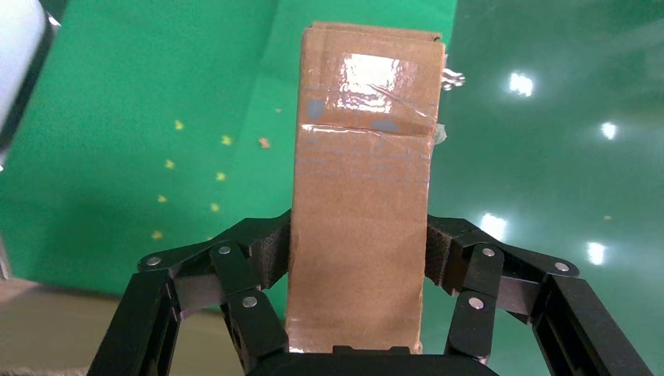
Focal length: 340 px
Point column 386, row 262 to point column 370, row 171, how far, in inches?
About 1.4 inches.
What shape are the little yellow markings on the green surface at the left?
Stars
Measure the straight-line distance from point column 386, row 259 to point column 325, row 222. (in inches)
About 1.1 inches.
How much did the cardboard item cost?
Can't tell from the photo.
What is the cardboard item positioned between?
It is between the two black gripper fingers.
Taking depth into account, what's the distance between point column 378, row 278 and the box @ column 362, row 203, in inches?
About 1.2 inches.
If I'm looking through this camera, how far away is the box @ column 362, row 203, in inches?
About 5.0 inches.
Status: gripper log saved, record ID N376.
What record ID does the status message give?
The record ID given is N376.
